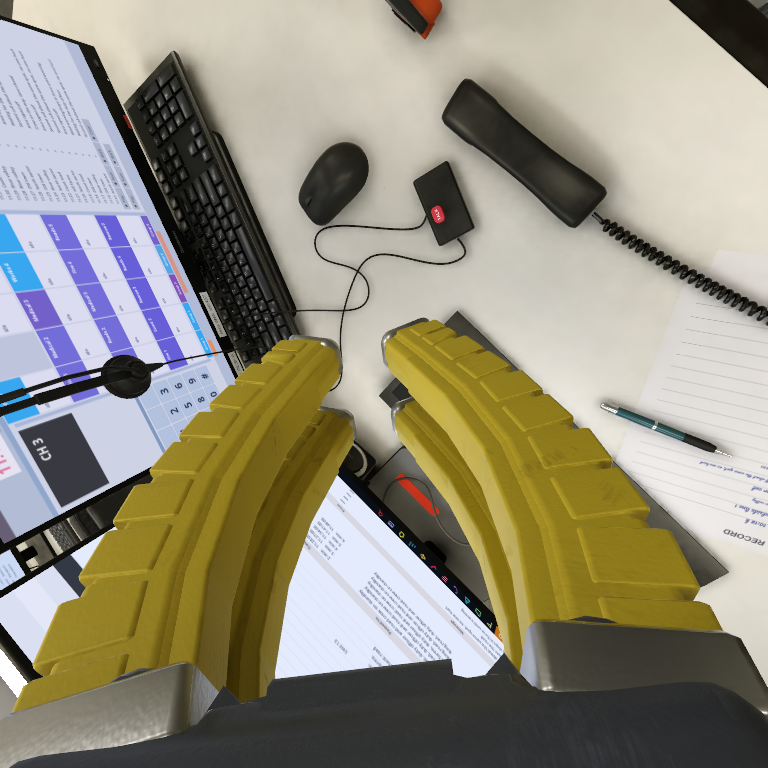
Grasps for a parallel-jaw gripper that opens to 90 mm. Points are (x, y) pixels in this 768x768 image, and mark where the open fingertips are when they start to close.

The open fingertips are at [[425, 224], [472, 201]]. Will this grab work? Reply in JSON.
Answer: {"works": true}

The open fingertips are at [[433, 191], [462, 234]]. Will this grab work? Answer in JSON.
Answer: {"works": false, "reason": "too_narrow"}

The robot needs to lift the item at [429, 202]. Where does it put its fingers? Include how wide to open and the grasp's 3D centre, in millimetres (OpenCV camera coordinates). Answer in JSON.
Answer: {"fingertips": [[421, 219], [471, 190]], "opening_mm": 70, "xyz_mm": [75, -218, 495]}

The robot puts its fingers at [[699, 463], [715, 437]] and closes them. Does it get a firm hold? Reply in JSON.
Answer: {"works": false, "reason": "off_balance"}

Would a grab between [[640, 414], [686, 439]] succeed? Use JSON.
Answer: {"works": false, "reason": "too_narrow"}

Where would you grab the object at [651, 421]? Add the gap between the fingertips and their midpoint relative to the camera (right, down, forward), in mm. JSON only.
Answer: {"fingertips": [[656, 438], [671, 415]], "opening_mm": 32, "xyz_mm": [323, 50, 468]}

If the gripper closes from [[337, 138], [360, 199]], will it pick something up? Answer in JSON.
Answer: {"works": true}

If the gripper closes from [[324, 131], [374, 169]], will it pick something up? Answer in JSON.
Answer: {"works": false, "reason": "slips"}

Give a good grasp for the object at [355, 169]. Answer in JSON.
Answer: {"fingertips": [[309, 167], [343, 221]]}

